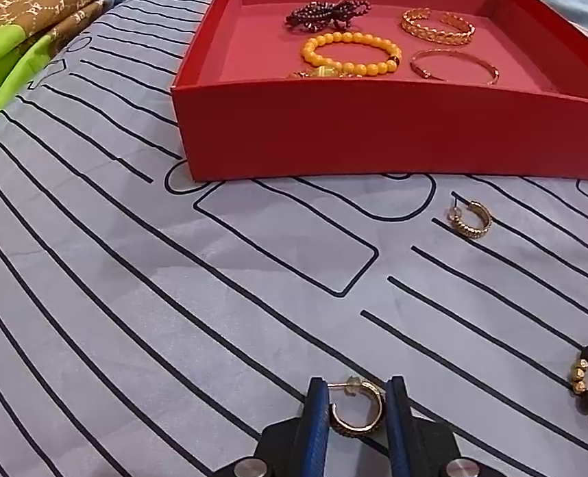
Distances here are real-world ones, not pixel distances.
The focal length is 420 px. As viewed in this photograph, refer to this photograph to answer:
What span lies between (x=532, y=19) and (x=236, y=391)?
13.15 inches

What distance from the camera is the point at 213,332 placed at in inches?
5.46

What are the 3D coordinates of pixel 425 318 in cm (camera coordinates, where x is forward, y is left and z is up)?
(14.0, -4.6, -2.8)

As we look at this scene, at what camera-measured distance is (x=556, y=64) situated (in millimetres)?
244

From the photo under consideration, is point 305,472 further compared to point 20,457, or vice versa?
point 20,457

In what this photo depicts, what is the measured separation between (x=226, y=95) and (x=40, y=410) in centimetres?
12.9

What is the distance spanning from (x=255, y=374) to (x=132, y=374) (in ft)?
0.140

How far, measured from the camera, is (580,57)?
0.215 meters

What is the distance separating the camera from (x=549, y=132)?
158 millimetres

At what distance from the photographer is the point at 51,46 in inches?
12.85

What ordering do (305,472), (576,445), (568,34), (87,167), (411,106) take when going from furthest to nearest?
(568,34) → (87,167) → (411,106) → (576,445) → (305,472)

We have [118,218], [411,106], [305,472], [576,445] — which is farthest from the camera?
[118,218]

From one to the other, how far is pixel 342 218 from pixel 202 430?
0.315ft

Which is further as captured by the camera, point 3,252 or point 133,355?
point 3,252

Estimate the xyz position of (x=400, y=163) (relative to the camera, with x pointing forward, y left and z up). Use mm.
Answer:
(175, -45, 33)

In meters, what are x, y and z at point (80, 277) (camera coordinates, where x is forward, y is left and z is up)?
(0.153, 0.086, -0.013)

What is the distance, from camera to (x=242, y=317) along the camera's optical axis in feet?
0.465

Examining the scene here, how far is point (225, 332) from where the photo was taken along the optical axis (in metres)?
0.138

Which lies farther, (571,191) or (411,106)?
(571,191)

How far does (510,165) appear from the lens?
0.175 metres

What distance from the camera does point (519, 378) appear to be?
0.403 feet

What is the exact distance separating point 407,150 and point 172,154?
0.361 ft

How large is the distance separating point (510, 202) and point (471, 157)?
0.093 ft
